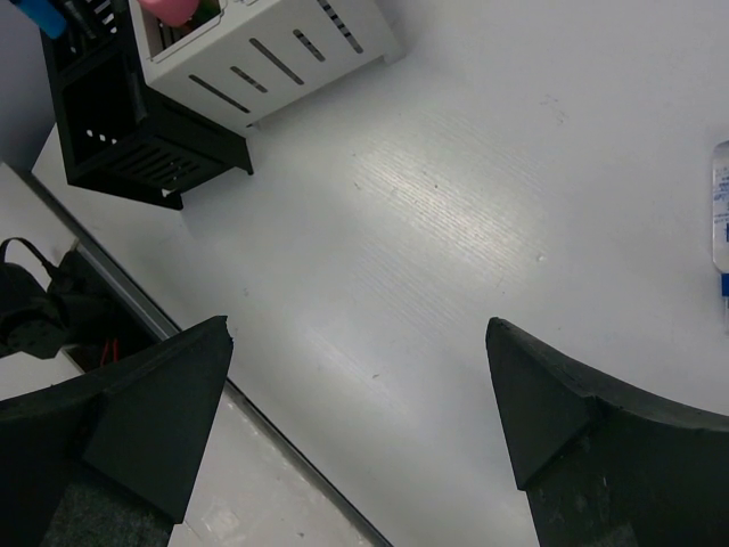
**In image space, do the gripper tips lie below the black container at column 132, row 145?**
yes

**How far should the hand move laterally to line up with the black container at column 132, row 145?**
left by 19.5 centimetres

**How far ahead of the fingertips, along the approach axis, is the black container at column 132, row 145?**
23.1 centimetres

